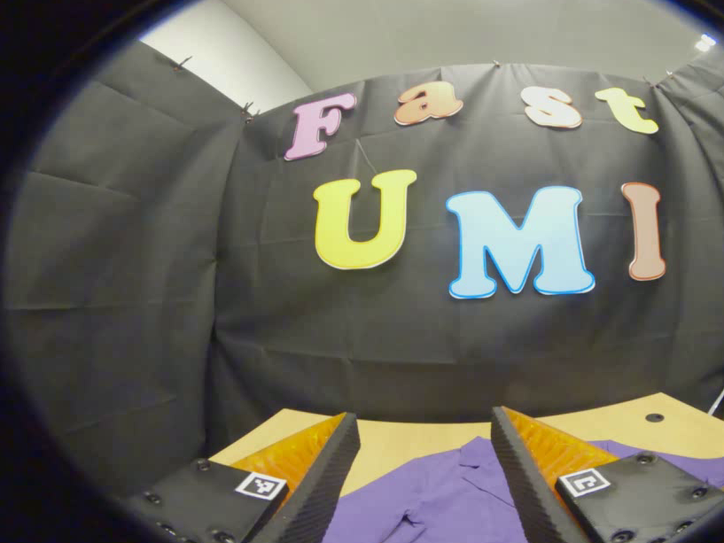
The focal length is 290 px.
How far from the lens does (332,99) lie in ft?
3.691

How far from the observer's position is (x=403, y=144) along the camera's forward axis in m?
0.898

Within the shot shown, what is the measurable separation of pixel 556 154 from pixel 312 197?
33.12 inches

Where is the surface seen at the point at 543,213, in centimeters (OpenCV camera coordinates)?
(48.2, -19.2, 64.0)

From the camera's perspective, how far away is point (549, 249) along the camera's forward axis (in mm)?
624

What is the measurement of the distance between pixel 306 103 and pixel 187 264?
1018 mm

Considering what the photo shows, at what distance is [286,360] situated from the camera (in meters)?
0.918

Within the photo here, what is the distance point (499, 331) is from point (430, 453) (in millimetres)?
397

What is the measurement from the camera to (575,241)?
59.9cm

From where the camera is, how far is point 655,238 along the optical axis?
1.633ft

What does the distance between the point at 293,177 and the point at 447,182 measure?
606mm

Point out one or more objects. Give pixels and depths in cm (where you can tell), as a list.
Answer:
- purple garment (433, 528)
- pale wooden counter (407, 439): 57.2 cm

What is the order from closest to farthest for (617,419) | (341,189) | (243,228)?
(617,419) < (341,189) < (243,228)

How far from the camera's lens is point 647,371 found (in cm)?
47.3

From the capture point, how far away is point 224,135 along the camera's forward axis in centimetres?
123.5

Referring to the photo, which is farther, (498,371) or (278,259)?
(278,259)

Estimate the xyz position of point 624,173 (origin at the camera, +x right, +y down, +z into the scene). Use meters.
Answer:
(0.784, -0.381, 0.547)

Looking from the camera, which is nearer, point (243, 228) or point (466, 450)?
point (466, 450)
